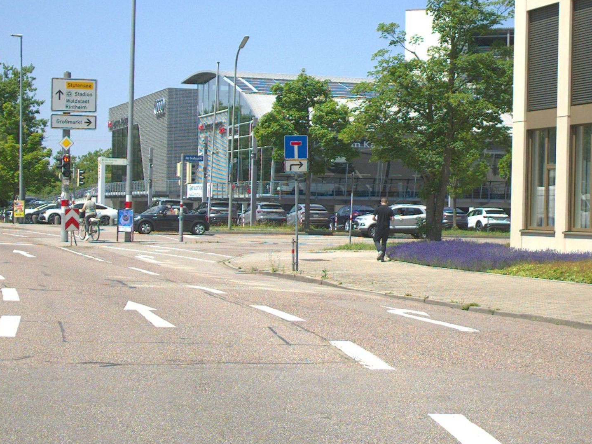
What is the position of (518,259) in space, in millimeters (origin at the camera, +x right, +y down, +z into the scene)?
(5633, 953, 35678)

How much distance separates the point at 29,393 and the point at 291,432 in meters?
2.36

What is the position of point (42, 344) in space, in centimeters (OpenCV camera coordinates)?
(-252, 121, 1406)

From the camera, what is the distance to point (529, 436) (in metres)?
8.95

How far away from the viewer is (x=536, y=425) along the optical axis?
944 centimetres

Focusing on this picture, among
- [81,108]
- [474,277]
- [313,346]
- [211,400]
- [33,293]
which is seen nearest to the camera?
[211,400]

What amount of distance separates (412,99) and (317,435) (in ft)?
150

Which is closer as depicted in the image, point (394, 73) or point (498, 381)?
point (498, 381)

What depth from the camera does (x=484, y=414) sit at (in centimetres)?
985

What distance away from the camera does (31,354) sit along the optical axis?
13.2 meters

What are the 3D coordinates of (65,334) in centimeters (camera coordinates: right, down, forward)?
(-251, 121, 1536)

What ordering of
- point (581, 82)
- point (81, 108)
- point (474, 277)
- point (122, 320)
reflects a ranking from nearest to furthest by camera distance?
1. point (122, 320)
2. point (474, 277)
3. point (581, 82)
4. point (81, 108)

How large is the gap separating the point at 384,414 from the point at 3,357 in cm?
460

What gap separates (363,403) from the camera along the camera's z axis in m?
10.4

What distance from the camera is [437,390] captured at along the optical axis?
11.2 m

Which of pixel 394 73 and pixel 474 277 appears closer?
pixel 474 277

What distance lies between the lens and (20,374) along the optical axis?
1159cm

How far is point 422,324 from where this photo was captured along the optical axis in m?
18.1

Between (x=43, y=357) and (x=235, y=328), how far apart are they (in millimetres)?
3945

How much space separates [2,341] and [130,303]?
6.12m

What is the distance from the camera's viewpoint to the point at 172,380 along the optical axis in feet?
37.0

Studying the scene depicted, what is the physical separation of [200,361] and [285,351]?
1.32 metres

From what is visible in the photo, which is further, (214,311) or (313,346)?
(214,311)
